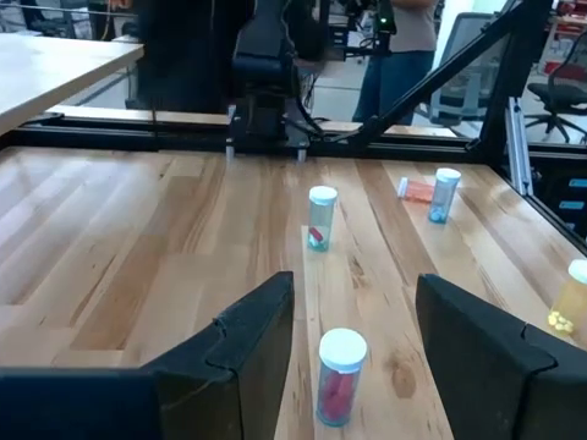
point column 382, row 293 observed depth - 0.350 m
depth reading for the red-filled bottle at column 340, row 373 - 0.214 m
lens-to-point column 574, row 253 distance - 0.415 m
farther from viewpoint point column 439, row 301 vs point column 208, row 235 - Point column 208, row 235
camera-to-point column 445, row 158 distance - 0.622 m
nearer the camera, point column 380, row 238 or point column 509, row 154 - Point column 380, row 238
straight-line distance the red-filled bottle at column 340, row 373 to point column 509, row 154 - 0.541 m
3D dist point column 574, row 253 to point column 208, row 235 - 0.401 m
